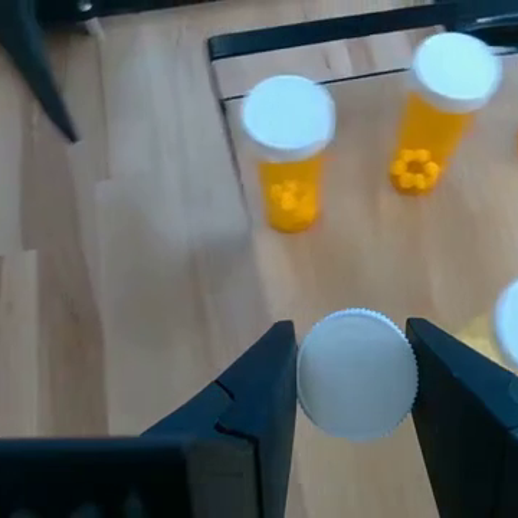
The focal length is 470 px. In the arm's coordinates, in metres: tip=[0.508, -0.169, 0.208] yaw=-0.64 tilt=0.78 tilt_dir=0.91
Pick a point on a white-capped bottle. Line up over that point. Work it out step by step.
White-capped bottle: at (357, 373)
Where the gripper would land: (355, 339)
Gap right in the picture ≈ -0.001 m
Gap up in the picture ≈ -0.011 m
Picture right, in the arm's axes = (cos(yaw), sin(yaw)) = (cos(-0.64), sin(-0.64)) = (0.802, -0.597)
Picture up, in the arm's axes = (-sin(yaw), cos(yaw)) = (0.597, 0.802)
Move = gap right × picture right + gap up × picture up = -0.001 × (0.802, -0.597) + (-0.011) × (0.597, 0.802) = (-0.007, -0.008) m
Goal = tip + move = (0.508, -0.169) + (-0.007, -0.008) = (0.501, -0.177) m
Distance to move = √((-0.007)² + (-0.008)²) = 0.011 m
Lined up to begin with (within 0.02 m)? 0.011 < 0.02, so yes
